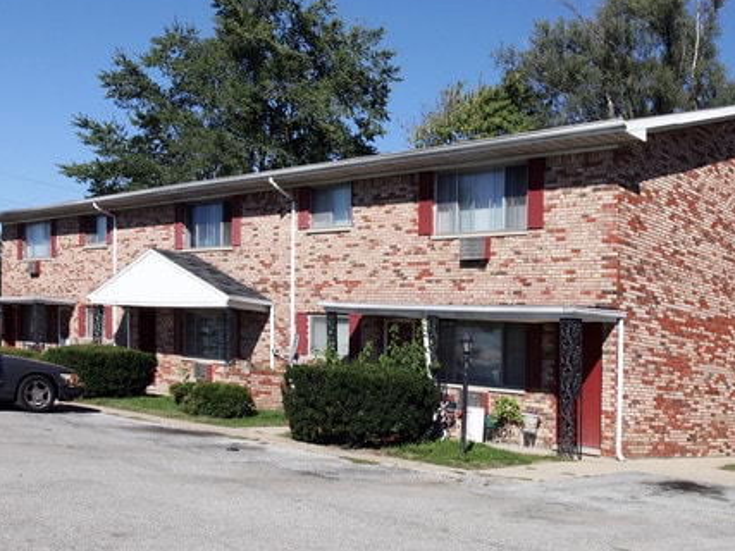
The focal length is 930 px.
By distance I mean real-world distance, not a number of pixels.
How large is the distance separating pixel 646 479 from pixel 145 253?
45.1 feet

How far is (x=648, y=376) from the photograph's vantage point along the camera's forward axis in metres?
15.9

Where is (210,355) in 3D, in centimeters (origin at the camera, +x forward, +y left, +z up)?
(2302, 381, -195)

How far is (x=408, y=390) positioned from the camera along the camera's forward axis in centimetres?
1497

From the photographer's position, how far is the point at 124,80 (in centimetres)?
4738

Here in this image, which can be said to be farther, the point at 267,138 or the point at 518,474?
the point at 267,138

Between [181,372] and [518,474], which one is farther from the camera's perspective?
[181,372]

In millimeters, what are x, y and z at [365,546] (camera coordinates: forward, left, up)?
(7673, 12, -2223)

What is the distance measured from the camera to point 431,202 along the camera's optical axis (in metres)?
17.8

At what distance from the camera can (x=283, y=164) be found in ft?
144

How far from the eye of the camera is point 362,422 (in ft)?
48.4

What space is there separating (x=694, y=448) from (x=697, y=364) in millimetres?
1583

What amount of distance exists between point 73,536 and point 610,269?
1022 cm

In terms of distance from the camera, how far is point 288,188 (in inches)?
821

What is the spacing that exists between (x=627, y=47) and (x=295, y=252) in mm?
24847

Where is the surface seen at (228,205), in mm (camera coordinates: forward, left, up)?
(22902, 3373, 1693)

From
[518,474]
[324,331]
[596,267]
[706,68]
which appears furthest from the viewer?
[706,68]

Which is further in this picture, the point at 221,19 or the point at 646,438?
the point at 221,19

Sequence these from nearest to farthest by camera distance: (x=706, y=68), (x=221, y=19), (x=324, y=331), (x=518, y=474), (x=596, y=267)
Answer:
(x=518, y=474), (x=596, y=267), (x=324, y=331), (x=706, y=68), (x=221, y=19)

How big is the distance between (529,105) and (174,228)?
865 inches

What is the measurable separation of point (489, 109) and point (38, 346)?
2114cm

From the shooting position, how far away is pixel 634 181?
15747 mm

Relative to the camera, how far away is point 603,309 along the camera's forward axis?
49.2 feet
